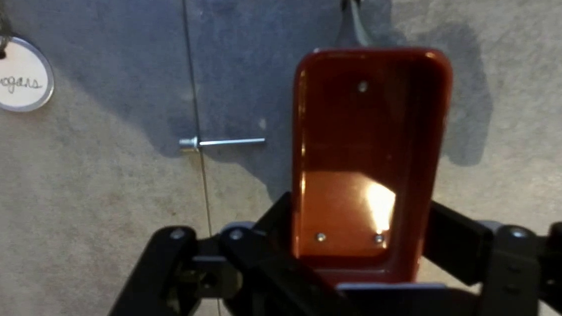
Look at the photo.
sensor-to-cart distance - 14.2 centimetres
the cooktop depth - Not in the image
estimated depth of the round tag - 15.8 centimetres
